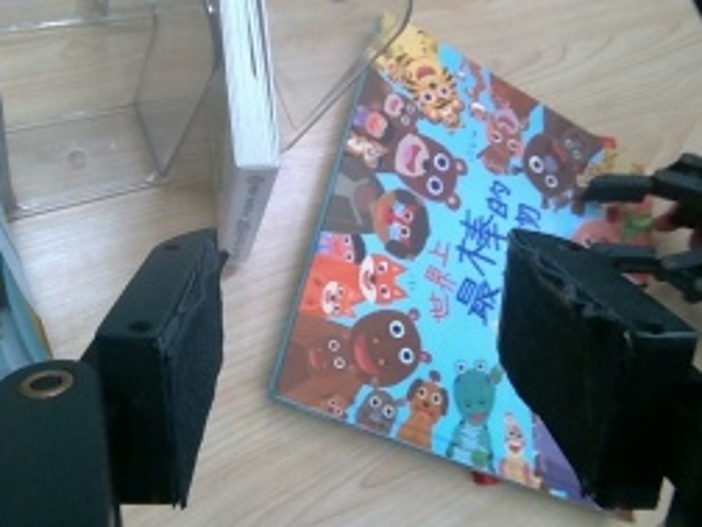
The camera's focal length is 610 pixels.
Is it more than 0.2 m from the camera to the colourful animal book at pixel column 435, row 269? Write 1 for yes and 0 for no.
1
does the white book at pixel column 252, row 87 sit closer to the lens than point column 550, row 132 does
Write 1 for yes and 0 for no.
1
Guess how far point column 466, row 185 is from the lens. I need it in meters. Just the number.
0.401
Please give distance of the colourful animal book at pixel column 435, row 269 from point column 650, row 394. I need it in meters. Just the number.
0.297
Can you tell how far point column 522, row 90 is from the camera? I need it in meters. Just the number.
0.483
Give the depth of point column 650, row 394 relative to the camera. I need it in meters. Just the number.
0.076
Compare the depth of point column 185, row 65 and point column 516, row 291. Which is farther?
point column 185, row 65
